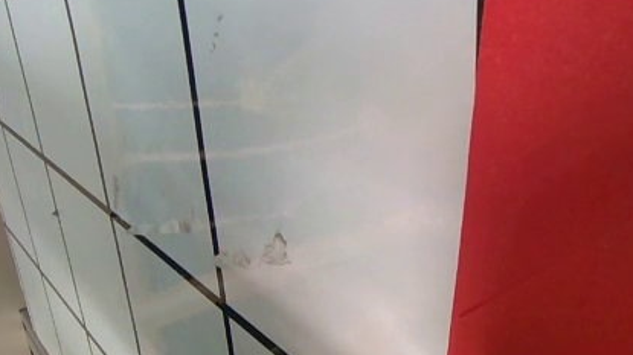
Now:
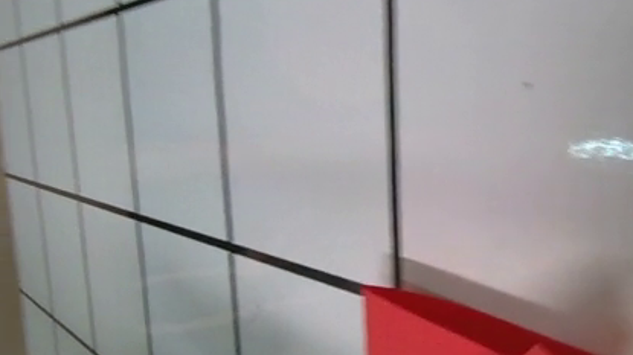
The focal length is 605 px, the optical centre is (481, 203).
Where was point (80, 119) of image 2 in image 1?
out of view
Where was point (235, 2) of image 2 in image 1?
out of view
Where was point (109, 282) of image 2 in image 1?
[40, 55]
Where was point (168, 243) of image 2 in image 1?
out of view
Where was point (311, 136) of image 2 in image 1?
out of view
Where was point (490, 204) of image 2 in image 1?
out of view
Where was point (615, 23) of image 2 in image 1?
out of view
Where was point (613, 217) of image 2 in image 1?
out of view
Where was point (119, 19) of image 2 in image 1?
out of view
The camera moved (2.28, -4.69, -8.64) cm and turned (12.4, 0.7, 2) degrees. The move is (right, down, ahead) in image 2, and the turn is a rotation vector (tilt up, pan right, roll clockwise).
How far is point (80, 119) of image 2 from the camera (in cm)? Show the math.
In image 1: out of view, so can't triangulate
Depth ≈ 34.8 cm
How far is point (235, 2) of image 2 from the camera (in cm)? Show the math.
In image 1: out of view, so can't triangulate
Depth ≈ 20.8 cm
